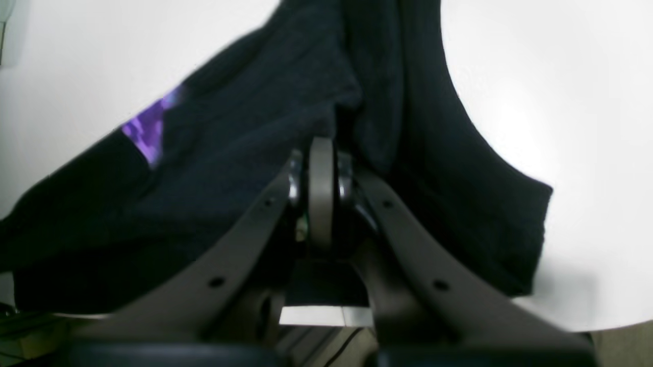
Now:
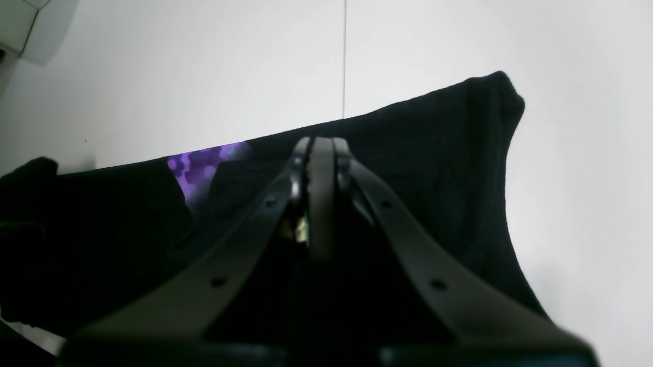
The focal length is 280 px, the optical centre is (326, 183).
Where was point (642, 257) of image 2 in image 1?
[643, 30]
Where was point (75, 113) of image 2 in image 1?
[49, 96]
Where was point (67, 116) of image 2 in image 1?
[44, 102]
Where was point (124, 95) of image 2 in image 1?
[82, 60]
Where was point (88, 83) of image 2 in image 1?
[50, 62]
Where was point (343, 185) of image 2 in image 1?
on the gripper
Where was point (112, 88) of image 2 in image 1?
[71, 58]
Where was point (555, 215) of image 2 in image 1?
[533, 16]
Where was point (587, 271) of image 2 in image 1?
[579, 69]
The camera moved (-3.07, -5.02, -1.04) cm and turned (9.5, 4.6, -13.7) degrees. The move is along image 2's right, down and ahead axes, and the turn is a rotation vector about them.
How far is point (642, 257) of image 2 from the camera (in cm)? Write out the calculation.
In image 1: (643, 30)
Lens distortion: too large to triangulate
Depth by eye ~ 14.1 cm
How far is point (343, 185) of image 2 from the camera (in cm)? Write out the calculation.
In image 1: it moves with the camera, so can't triangulate
Depth by eye ~ 9.7 cm
